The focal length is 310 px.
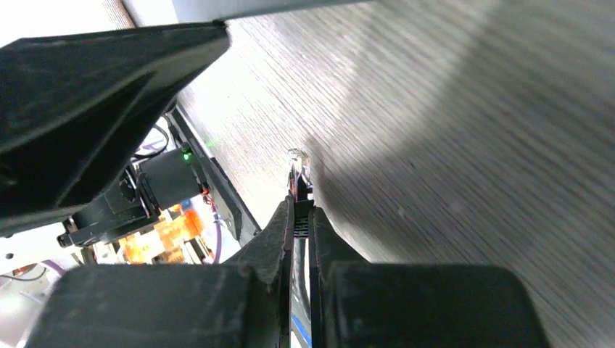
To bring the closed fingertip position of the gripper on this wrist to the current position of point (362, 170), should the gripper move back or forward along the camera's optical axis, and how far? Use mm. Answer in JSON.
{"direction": "back", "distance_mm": 35}

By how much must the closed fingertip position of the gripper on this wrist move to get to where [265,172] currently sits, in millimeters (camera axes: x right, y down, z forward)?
(-26, -19, 60)

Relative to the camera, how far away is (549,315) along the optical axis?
0.07 m

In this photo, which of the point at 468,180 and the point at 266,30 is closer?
the point at 468,180

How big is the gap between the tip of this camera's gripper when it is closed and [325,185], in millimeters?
17

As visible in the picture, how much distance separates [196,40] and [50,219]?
0.07m

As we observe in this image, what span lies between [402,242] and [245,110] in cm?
12.5

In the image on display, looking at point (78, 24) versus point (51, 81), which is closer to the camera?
point (51, 81)

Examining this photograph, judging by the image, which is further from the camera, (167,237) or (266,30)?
(167,237)

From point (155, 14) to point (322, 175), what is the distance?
254mm

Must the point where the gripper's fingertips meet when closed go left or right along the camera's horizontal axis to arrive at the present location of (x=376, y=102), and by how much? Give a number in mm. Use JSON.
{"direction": "right", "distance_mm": 23}

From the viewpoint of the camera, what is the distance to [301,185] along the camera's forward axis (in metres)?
0.14

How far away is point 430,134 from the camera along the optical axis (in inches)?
3.20

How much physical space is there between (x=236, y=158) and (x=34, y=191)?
0.17m

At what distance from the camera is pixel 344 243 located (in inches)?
3.72

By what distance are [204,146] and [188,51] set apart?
0.27 meters

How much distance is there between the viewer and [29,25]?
1.430 feet

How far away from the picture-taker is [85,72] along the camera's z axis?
0.07m

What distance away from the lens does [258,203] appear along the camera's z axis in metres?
0.26

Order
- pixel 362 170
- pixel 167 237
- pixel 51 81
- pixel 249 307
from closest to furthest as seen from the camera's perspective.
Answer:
pixel 249 307 < pixel 51 81 < pixel 362 170 < pixel 167 237

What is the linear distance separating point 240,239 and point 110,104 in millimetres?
292

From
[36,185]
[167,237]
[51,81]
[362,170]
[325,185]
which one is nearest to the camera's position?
[51,81]

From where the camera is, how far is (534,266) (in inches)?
2.83

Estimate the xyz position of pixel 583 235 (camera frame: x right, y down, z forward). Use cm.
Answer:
(5.3, 1.2, 6.0)

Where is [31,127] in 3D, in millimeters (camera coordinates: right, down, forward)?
(-54, -9, 61)

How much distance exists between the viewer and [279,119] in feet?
0.51

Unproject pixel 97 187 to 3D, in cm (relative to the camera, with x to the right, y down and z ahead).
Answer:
(-7.4, 0.4, 10.8)
